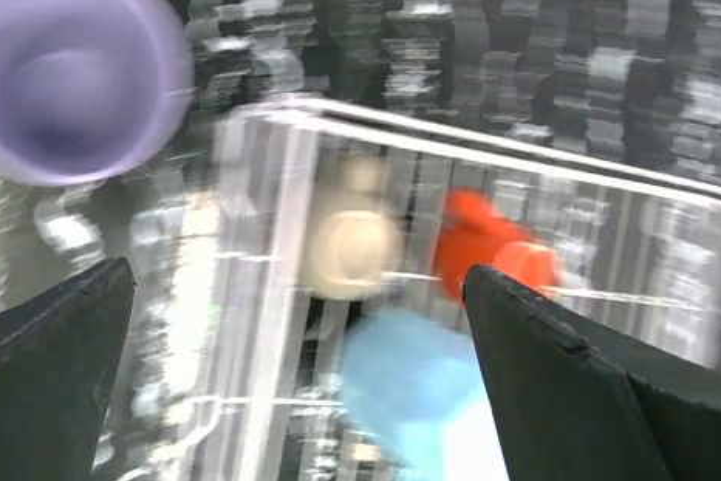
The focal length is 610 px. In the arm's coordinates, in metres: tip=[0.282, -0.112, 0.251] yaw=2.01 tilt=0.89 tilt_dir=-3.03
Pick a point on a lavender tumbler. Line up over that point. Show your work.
Lavender tumbler: pixel (64, 76)
Where the gripper would land: (158, 206)
Offset right in the picture ≈ -0.054 m
Offset up in the picture ≈ 0.075 m
Picture right, in the arm's axes = (cos(yaw), sin(yaw)) = (cos(2.01), sin(2.01)) = (-0.425, 0.905)
Picture up, in the arm's axes = (-sin(yaw), cos(yaw)) = (-0.905, -0.425)
Move = offset right * picture right + offset up * picture up = -0.054 * (-0.425, 0.905) + 0.075 * (-0.905, -0.425) = (-0.045, -0.081) m
Target = tip + move = (0.282, -0.112) + (-0.045, -0.081) = (0.237, -0.193) m
Length of the move = sqrt((-0.045)^2 + (-0.081)^2) = 0.093 m
Lined up to begin with (within 0.02 m)? 0.093 >= 0.02, so no
